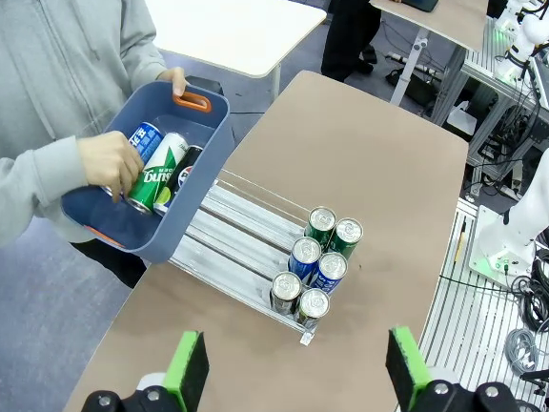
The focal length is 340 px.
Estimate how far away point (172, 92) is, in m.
0.573
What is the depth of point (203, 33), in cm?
111.8
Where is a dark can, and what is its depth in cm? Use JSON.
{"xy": [322, 218], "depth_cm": 63.5}
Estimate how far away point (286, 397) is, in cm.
61.1
